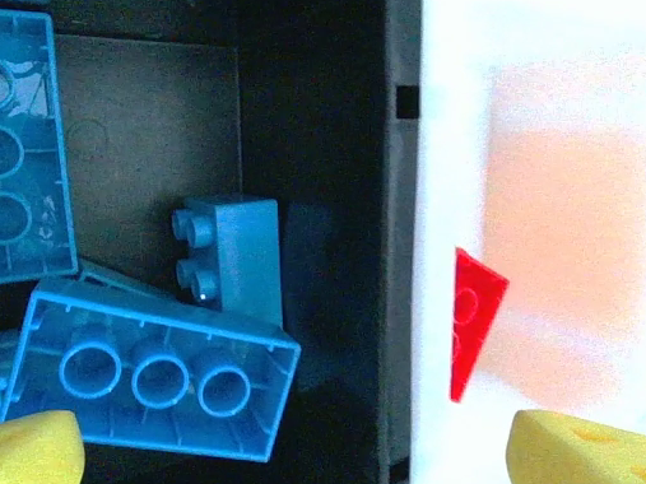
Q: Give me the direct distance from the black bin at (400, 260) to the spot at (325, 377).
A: Approx. 4.5 centimetres.
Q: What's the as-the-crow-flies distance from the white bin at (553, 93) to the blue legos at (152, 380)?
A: Approx. 18.7 centimetres.
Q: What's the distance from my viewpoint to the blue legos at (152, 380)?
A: Approx. 12.2 centimetres.
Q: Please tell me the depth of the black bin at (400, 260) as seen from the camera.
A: Approx. 11.7 centimetres.
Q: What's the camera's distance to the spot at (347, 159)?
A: Approx. 12.2 centimetres.
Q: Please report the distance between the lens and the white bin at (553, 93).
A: Approx. 20.9 centimetres.
